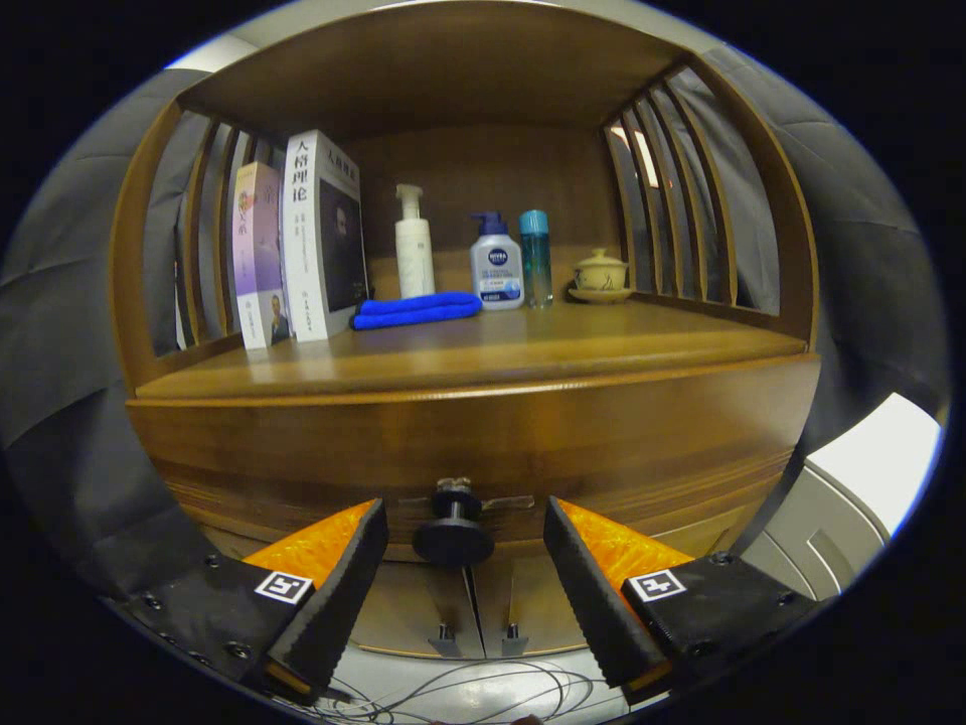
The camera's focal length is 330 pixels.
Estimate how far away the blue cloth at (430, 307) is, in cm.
34.5
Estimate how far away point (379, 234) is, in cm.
45.5
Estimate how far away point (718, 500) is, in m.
0.173
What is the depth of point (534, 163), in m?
0.425
